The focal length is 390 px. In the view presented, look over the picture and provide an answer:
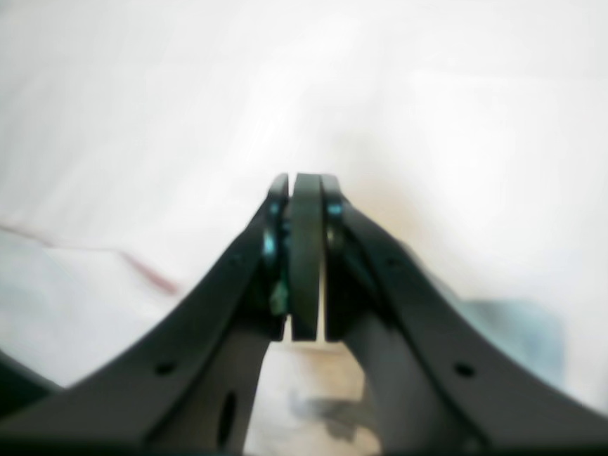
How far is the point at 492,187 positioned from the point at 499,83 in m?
0.050

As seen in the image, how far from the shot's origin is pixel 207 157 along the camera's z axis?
0.260m

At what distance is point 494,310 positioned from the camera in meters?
0.185

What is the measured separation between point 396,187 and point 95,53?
261 millimetres

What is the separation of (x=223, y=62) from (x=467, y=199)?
0.175 m

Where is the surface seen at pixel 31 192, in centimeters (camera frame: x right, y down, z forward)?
(-23.8, -3.1, 34.3)

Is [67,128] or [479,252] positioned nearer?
[479,252]

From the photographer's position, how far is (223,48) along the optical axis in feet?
0.827

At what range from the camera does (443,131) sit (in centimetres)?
19.4

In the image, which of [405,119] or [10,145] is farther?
[10,145]

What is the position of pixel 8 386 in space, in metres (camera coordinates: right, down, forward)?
(-0.276, 0.149, 0.363)

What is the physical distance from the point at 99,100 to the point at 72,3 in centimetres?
8.9

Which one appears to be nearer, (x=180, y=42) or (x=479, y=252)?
(x=479, y=252)

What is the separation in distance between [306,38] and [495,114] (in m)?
0.114

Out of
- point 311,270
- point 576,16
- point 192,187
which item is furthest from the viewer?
point 192,187

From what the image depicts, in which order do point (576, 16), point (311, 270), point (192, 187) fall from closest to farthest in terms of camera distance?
1. point (311, 270)
2. point (576, 16)
3. point (192, 187)

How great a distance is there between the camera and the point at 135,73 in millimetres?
288

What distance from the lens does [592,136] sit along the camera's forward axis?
16.7 cm

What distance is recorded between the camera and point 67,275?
0.322 metres

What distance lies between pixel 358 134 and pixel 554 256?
4.50 inches

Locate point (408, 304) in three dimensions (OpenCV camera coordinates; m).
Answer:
(0.020, 0.014, 0.072)

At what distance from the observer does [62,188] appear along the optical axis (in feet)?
1.065

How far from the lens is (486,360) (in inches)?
2.34
